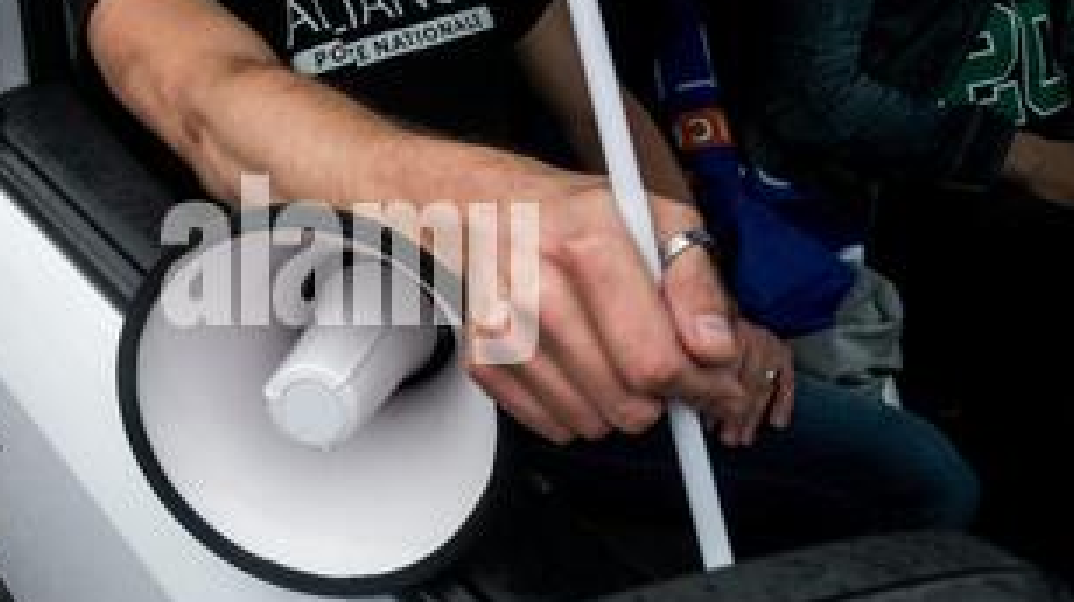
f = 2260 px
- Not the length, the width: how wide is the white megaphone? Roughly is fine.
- Roughly 0.2 m.
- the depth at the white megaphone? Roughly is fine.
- Roughly 1.4 m.
